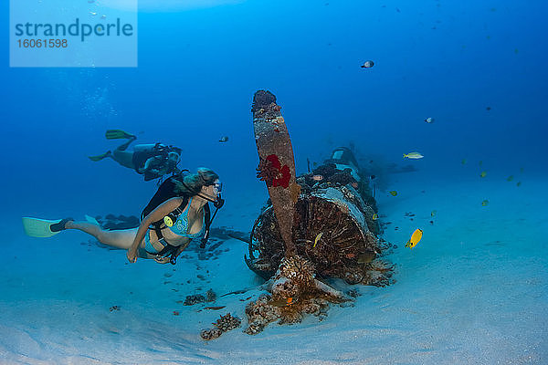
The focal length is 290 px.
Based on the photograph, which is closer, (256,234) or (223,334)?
(223,334)

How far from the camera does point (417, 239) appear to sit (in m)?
5.21

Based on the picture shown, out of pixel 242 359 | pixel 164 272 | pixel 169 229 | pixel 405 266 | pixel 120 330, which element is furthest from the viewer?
pixel 164 272

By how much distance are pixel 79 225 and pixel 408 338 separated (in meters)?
6.53

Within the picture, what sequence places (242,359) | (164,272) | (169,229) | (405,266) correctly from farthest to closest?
(164,272)
(405,266)
(169,229)
(242,359)

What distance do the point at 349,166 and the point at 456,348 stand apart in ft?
27.7

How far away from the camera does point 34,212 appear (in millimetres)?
30750

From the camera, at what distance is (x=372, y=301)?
4.97 metres

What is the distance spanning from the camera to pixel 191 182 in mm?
4906

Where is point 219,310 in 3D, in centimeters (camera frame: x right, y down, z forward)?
(-101, 239, 542)

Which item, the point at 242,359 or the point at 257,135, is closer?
the point at 242,359

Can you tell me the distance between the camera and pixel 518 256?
571 centimetres

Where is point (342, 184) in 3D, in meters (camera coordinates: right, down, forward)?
(1.84, 0.06, 7.87)

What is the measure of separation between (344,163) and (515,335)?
9.66 m

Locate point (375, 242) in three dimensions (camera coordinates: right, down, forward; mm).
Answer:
(2128, 1250, 6090)

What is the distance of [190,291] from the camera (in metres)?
7.48

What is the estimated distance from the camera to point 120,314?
5195mm

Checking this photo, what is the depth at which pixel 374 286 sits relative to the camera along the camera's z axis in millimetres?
5723

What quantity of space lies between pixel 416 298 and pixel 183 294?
212 inches

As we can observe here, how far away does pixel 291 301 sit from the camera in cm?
491

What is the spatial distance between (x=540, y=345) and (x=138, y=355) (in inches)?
171

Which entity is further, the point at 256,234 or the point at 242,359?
the point at 256,234

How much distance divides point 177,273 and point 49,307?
4.15 metres
